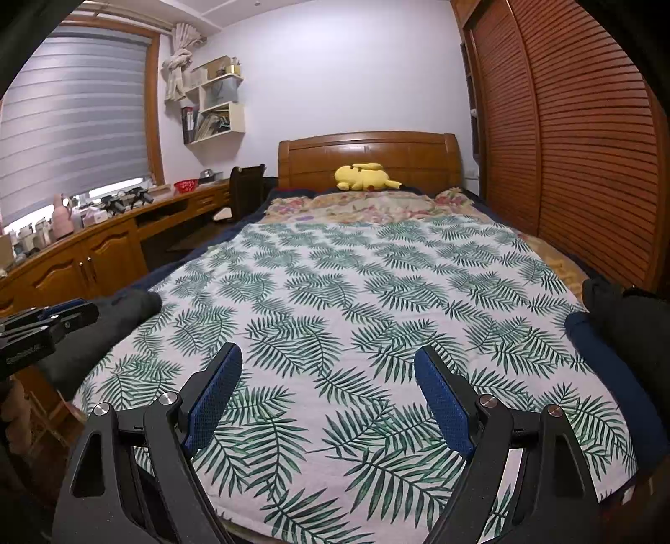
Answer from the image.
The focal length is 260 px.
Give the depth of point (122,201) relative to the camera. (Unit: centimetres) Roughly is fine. 120 centimetres
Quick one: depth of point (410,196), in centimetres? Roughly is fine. 155 centimetres
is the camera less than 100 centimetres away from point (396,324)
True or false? True
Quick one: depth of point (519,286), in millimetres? 495 millimetres
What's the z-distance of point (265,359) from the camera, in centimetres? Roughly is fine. 40 centimetres
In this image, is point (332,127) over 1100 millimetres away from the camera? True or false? True
